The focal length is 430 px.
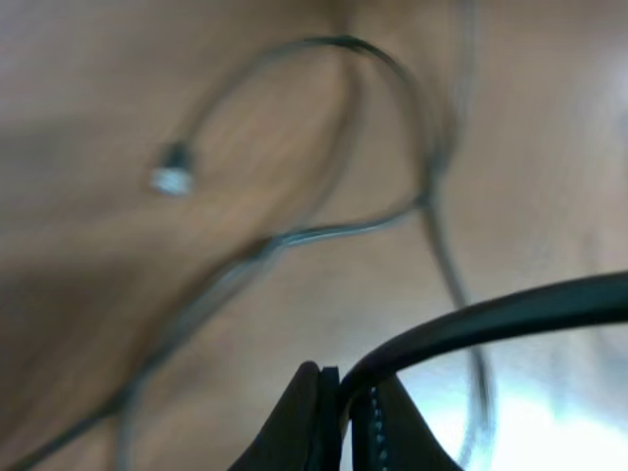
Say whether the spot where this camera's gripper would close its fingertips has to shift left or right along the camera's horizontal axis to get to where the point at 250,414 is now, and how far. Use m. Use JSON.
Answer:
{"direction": "left", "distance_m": 0.039}

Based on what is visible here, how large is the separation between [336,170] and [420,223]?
0.062m

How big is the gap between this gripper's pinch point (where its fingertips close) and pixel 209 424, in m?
0.153

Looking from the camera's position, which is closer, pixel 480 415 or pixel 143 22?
pixel 480 415

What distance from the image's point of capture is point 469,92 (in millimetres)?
291

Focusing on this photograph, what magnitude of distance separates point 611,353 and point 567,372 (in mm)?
34

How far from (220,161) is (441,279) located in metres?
0.151

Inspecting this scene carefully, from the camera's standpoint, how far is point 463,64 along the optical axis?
0.297m

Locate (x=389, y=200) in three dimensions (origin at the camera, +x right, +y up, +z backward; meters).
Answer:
(0.047, 0.022, -0.263)

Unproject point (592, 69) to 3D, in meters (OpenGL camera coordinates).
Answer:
(0.213, 0.127, -0.307)

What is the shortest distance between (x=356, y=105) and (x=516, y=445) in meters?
0.227

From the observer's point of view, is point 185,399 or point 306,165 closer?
point 185,399

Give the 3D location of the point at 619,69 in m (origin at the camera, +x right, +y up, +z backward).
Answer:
(0.238, 0.129, -0.310)

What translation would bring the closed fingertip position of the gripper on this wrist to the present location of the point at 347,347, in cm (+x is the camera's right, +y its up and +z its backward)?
(1.2, -2.9, -14.2)

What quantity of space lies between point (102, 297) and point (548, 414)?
25.8 centimetres

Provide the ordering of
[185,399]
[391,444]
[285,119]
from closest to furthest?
1. [391,444]
2. [185,399]
3. [285,119]

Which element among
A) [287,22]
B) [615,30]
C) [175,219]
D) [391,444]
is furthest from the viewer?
[615,30]

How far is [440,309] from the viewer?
0.247m

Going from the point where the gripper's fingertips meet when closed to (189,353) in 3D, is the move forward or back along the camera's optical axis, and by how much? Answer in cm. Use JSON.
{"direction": "forward", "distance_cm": 13.5}

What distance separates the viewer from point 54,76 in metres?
0.267

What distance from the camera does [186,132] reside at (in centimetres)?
26.4

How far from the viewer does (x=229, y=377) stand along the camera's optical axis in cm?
22.8

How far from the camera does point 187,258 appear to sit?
0.243m

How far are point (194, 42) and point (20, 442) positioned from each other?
24.3cm

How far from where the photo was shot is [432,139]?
10.94 inches

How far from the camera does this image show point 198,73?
0.905 ft

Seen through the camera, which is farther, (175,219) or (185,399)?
(175,219)
